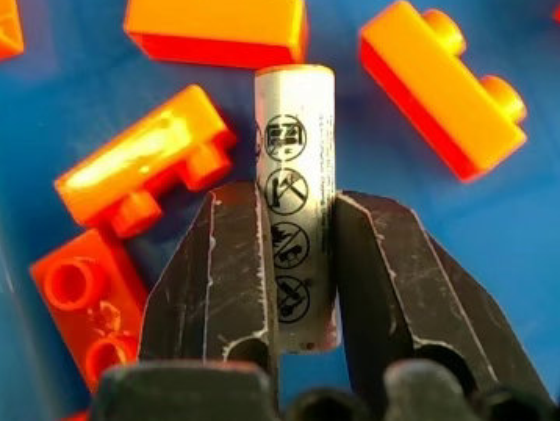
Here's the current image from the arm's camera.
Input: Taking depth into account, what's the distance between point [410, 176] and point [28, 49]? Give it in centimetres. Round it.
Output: 8 centimeters.
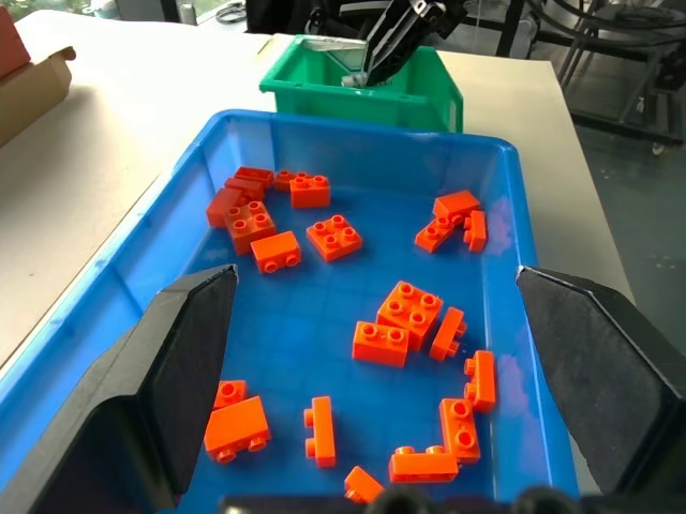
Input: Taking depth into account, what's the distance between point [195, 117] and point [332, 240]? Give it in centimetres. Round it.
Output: 24 centimeters.
